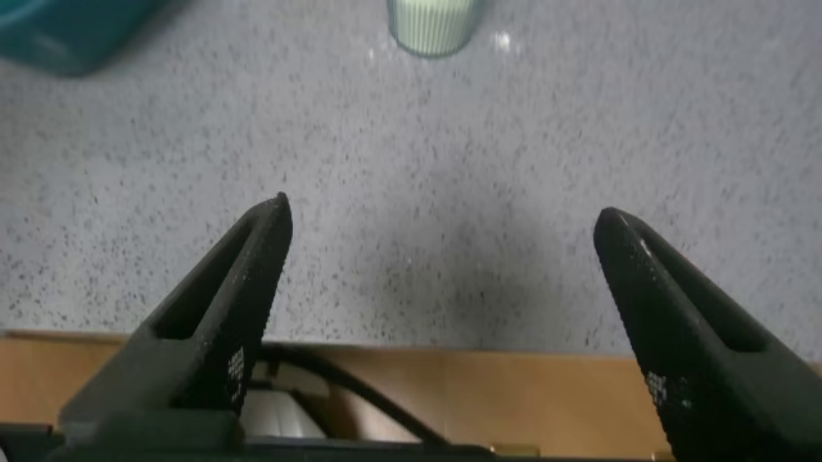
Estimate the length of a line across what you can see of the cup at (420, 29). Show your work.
True span: about 6.7 cm
Edge pixels: (389, 29), (474, 29)
Span in pixels = 474 - 389 = 85 px
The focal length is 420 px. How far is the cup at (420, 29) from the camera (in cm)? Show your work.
Distance from the camera = focal length * true span / span in pixels = 420 * 6.7 / 85 = 33.1 cm
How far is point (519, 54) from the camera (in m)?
0.342
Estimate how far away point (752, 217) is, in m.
0.304
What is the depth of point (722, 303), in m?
0.082
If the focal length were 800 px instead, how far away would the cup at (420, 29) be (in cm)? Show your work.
Distance from the camera = focal length * true span / span in pixels = 800 * 6.7 / 85 = 63.1 cm
